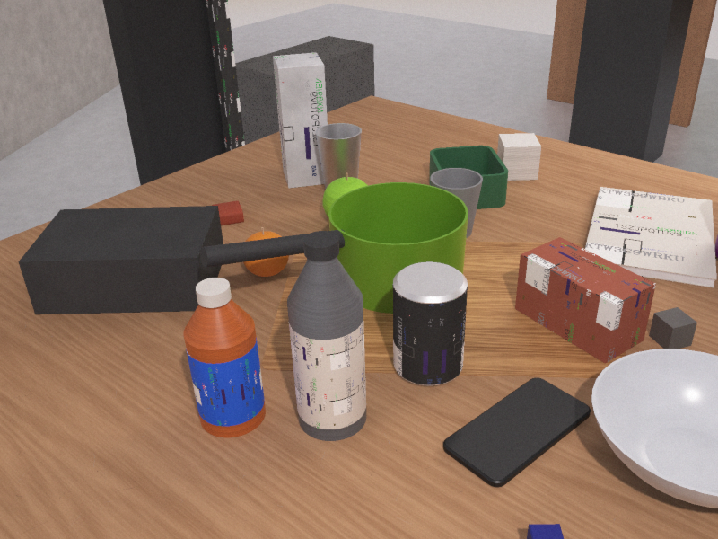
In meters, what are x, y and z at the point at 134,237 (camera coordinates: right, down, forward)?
(-0.276, -0.039, 0.880)

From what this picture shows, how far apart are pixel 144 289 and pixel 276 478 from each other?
32.6 cm

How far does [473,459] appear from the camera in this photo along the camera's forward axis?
0.643 m

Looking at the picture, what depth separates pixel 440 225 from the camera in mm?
950

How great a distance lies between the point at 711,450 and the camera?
64.9cm

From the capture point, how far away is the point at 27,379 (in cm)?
77.2

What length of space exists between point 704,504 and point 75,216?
781 millimetres

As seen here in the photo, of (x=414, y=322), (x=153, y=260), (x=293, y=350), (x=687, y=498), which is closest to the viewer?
(x=687, y=498)

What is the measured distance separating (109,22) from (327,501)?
5.791ft

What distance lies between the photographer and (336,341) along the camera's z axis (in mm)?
621

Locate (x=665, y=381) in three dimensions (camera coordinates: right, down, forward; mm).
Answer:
(297, 108, 695)

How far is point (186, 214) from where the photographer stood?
3.054 ft

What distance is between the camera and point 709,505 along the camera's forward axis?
561 millimetres

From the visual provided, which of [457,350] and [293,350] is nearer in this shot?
[293,350]

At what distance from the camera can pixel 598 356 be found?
76.8 centimetres

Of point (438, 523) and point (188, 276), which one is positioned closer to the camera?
point (438, 523)

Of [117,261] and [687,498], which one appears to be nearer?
[687,498]

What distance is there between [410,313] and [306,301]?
0.427 feet

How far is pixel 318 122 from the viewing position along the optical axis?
1126 millimetres

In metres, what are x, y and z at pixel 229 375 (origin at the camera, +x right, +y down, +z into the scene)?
(-0.117, 0.095, 0.650)

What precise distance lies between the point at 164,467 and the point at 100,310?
0.943 feet

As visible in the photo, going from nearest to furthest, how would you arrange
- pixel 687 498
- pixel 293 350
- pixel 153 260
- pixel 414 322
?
pixel 687 498 → pixel 293 350 → pixel 414 322 → pixel 153 260

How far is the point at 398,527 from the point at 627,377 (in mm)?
267
